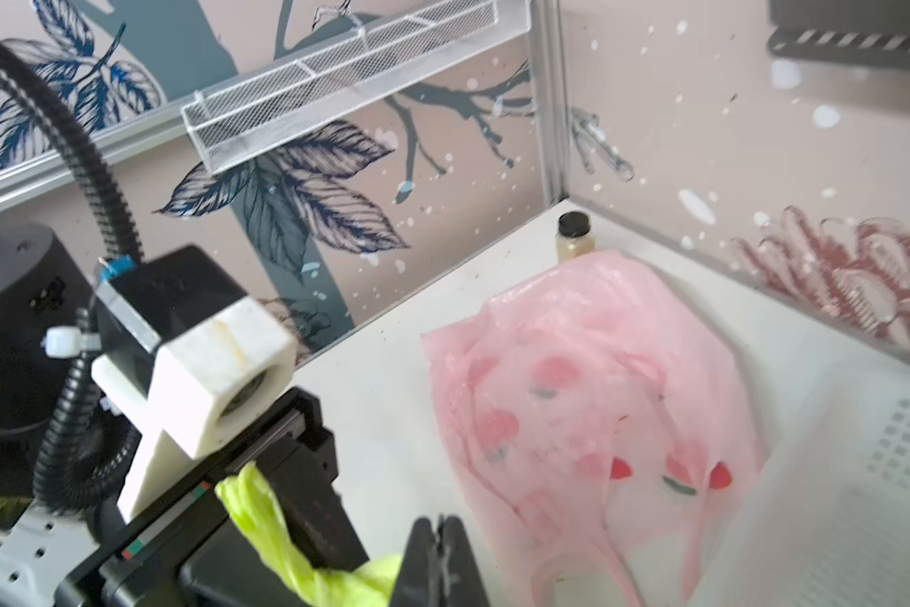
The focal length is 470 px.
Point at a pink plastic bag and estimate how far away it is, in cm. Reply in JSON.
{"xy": [600, 435], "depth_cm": 52.0}
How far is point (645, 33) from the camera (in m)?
0.639
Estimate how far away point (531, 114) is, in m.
0.834
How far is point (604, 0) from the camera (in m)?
0.669
